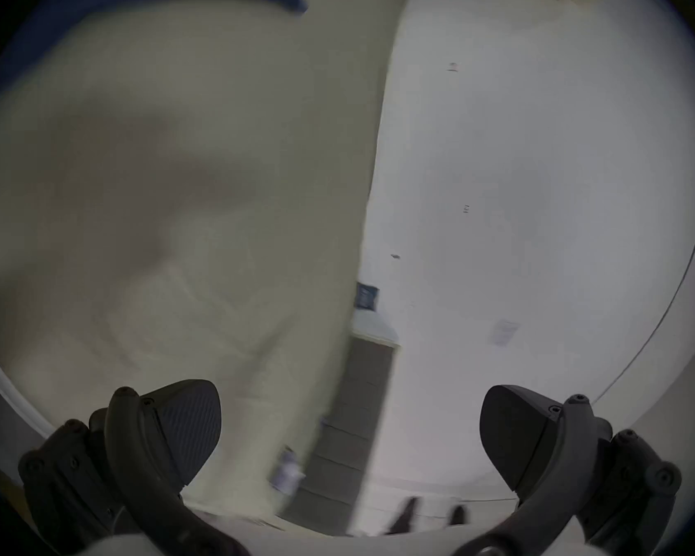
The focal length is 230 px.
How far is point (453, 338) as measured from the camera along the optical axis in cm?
135.8

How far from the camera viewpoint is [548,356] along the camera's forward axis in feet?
3.875

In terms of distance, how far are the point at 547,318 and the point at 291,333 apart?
1.477 meters

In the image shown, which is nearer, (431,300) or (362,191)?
(362,191)

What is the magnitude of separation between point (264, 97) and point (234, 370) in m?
0.384

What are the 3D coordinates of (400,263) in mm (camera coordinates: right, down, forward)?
(282, -78, 1211)

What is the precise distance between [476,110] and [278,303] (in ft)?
3.518

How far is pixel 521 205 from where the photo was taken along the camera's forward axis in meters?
0.869

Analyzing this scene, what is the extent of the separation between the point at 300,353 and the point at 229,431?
0.308 meters

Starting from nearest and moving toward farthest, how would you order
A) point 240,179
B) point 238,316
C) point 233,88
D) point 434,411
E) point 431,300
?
point 233,88, point 240,179, point 238,316, point 431,300, point 434,411

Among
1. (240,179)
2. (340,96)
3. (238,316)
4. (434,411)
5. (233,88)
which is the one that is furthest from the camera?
(434,411)

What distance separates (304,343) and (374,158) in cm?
79.9

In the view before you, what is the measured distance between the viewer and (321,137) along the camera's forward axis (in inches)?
15.85

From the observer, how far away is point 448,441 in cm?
187.3

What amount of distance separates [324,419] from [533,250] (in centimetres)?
132.9

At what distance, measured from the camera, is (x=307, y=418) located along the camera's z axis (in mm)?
820

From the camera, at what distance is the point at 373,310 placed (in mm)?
1424

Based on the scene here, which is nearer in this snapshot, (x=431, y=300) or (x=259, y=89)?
(x=259, y=89)

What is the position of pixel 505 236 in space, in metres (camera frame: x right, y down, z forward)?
(0.774, -0.204, 0.969)

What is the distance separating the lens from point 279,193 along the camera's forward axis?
0.331 meters

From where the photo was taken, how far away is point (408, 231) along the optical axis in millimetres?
1113

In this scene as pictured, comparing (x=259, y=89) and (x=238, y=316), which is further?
(x=238, y=316)

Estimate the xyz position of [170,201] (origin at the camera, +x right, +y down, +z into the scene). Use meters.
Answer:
(-0.156, -0.066, 0.160)
